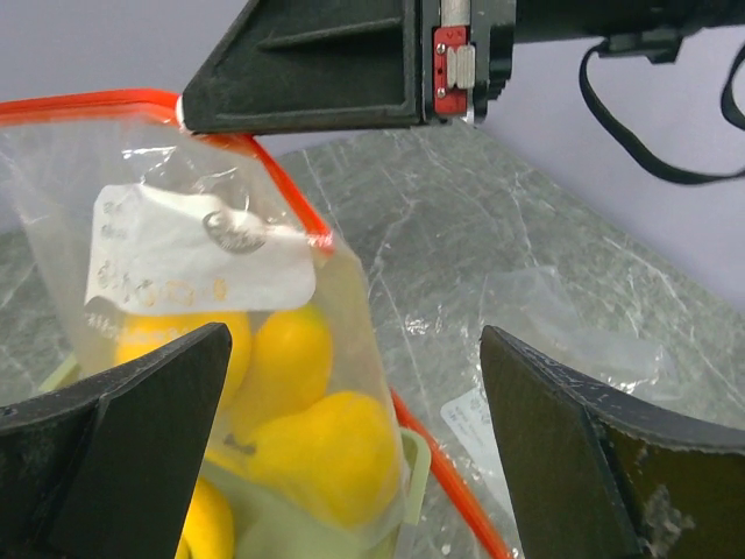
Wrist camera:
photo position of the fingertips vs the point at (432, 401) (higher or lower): Higher.
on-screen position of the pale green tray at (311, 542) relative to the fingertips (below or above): Below.
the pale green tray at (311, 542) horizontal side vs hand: Left.
